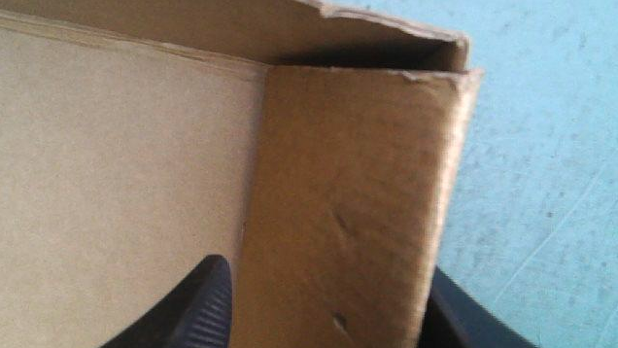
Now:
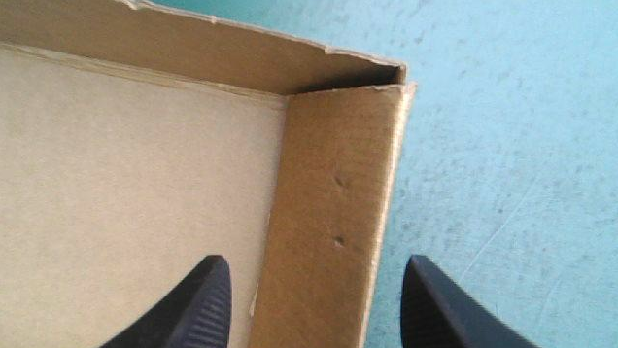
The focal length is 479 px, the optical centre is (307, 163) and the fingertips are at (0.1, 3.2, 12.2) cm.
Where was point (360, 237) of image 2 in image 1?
[378, 334]
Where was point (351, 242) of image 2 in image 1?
[361, 335]
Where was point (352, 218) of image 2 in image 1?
[362, 293]
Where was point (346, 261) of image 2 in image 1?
out of view
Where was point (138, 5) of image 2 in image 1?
out of view
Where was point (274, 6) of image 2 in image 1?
out of view
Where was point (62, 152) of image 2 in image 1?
out of view
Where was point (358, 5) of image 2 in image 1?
out of view
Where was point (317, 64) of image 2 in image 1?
[307, 29]
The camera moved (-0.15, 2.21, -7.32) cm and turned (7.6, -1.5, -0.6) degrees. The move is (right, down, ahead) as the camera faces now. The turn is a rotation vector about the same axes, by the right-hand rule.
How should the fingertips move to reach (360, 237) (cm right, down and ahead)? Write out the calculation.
Match in image 1: (378, 334)
Lens distortion: small
Without the rotation = (378, 334) rotated by (-7.6, 1.5, 0.6) degrees = (393, 411)
Shift in y = 411 - 237 = 174 px
Pixels from centre = 411 - 163 = 248 px
Depth = (focal length · move down - pixels from centre · move ahead) / shift = (479 · 2.21 - 248 · (-7.32)) / 174 = (1058.59 - (-1815.36)) / 174 = 2873.95 / 174 = 16.5 cm
Right of the camera = (x - centre x) · depth / focal length = (360 - 307) · 16.5 / 479 = 1.8 cm
Down from the camera = (y - centre y) · depth / focal length = (237 - 163) · 16.5 / 479 = 2.5 cm
From the fingertips = (right, down, depth) - fingertips = (1.8, 2.5, 16.5) - (0.1, 3.2, 12.2) = (1.7, -0.7, 4.3) cm
Would the fingertips close on that exact spot? no
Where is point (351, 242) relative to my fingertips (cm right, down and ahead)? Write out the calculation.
Match in image 1: (361, 335)
Lens distortion: small
Without the rotation = (361, 335) rotated by (-7.6, 1.5, 0.6) degrees = (375, 412)
Shift in y = 412 - 242 = 170 px
Pixels from centre = 412 - 163 = 249 px
Depth = (focal length · move down - pixels from centre · move ahead) / shift = (479 · 2.21 - 249 · (-7.32)) / 170 = (1058.59 - (-1822.68)) / 170 = 2881.27 / 170 = 16.9 cm
Right of the camera = (x - centre x) · depth / focal length = (351 - 307) · 16.9 / 479 = 1.6 cm
Down from the camera = (y - centre y) · depth / focal length = (242 - 163) · 16.9 / 479 = 2.8 cm
From the fingertips = (right, down, depth) - fingertips = (1.6, 2.8, 16.9) - (0.1, 3.2, 12.2) = (1.5, -0.4, 4.7) cm
Would the fingertips close on that exact spot? no
